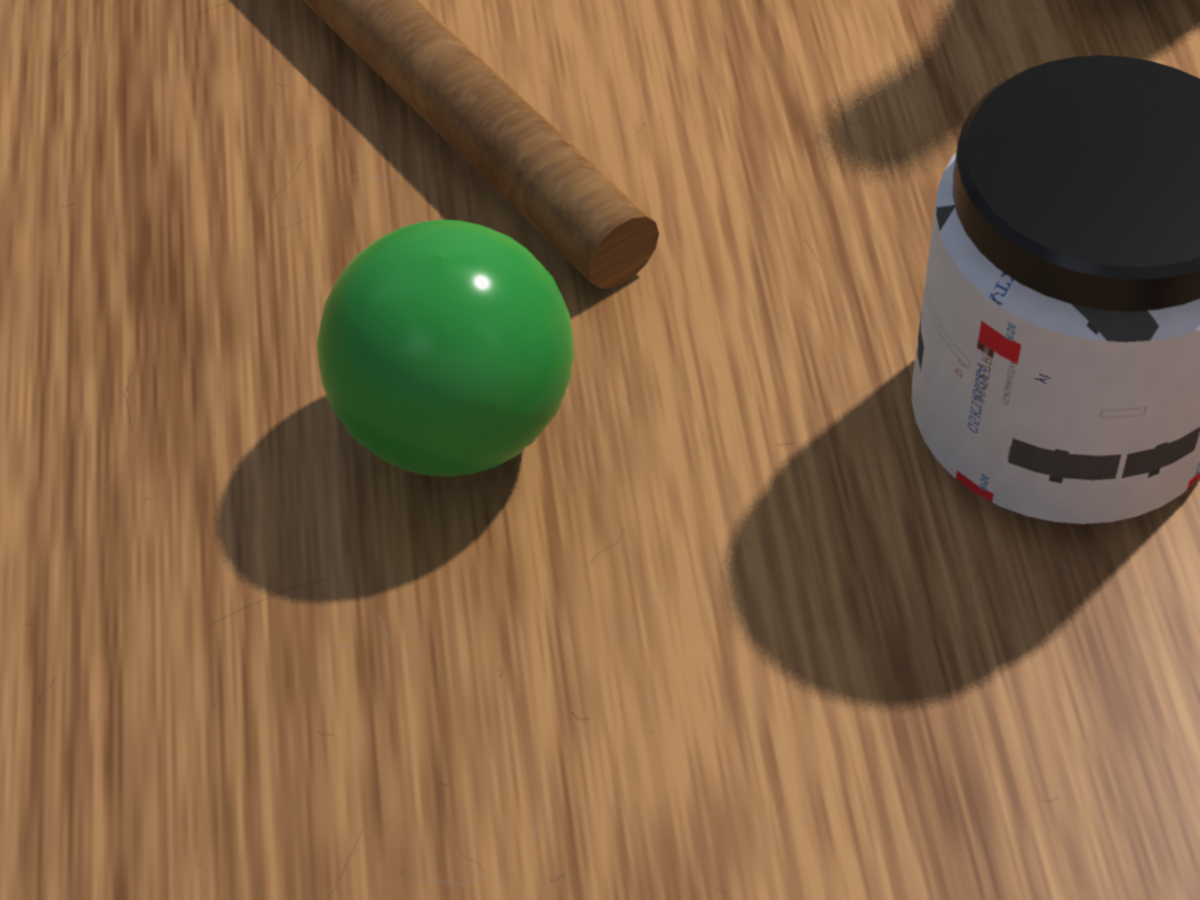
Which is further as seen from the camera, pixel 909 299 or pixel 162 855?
pixel 909 299

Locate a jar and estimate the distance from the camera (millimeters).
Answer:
(1068, 293), 540 millimeters

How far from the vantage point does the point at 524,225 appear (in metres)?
0.678

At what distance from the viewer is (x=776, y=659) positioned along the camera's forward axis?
58.2 cm

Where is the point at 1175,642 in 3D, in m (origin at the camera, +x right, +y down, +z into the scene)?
(0.145, 0.048, 0.583)

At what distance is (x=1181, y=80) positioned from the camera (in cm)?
57.0

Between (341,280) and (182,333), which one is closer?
(341,280)

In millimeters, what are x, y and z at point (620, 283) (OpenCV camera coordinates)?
(6, -48, 661)

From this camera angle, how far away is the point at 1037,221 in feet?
1.775

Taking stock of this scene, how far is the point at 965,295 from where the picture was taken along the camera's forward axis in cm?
56.1

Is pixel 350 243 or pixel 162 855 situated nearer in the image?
pixel 162 855

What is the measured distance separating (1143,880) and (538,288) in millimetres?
206

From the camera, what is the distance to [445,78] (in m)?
0.683

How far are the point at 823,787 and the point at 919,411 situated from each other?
113mm

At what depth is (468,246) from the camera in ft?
1.913

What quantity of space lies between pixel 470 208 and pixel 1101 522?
0.208 meters

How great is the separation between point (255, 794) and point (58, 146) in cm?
24.0

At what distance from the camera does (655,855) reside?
548 mm
